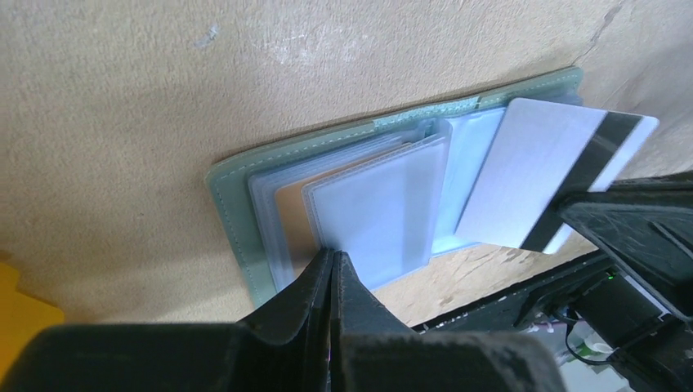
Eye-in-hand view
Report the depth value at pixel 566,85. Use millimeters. Around 151 mm
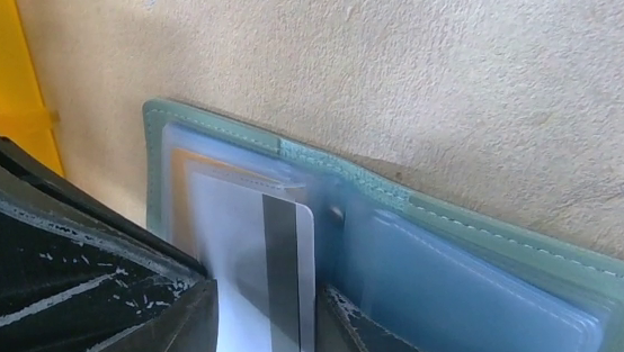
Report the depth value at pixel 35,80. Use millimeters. Around 216 mm
